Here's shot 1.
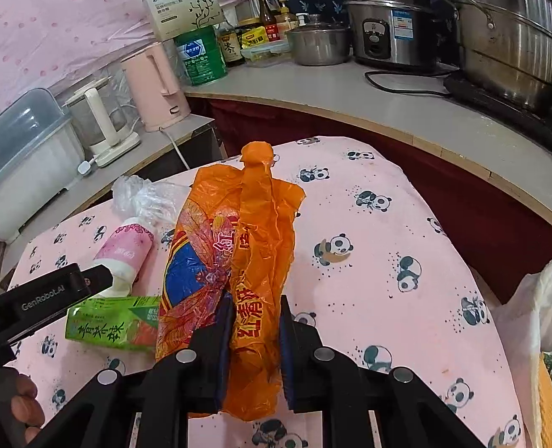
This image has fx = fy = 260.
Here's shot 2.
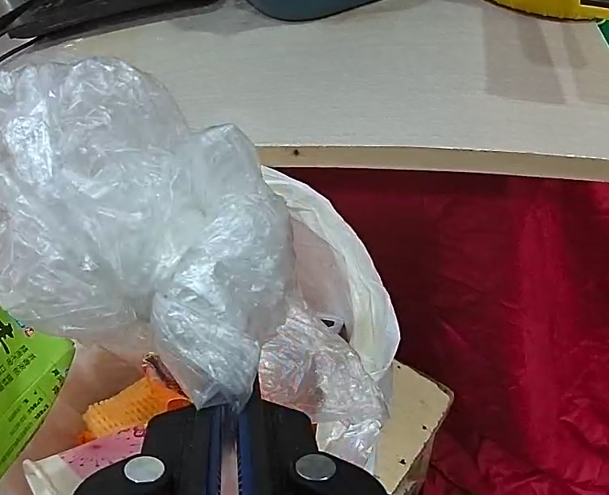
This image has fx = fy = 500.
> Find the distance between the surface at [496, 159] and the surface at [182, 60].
0.266 m
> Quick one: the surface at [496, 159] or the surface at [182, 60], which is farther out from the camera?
the surface at [182, 60]
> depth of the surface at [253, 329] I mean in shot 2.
0.105 m
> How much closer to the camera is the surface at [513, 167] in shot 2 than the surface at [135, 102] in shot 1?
0.353 m
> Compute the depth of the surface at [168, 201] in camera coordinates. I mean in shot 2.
0.096 m
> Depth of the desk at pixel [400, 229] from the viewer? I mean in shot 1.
0.225 m
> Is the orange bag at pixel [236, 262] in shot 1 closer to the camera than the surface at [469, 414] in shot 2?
yes
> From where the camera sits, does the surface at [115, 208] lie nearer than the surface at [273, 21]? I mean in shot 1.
yes
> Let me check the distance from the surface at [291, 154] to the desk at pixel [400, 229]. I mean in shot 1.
0.182 m
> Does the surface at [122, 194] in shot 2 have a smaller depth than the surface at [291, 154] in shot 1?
yes
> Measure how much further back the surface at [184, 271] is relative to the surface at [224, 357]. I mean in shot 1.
0.059 m
